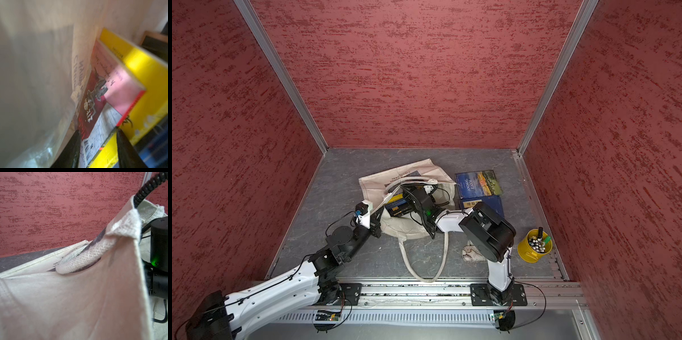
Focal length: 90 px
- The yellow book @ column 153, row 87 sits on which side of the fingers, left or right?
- right
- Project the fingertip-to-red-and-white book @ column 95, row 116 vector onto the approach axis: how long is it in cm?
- 4cm
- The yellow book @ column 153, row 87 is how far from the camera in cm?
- 7cm
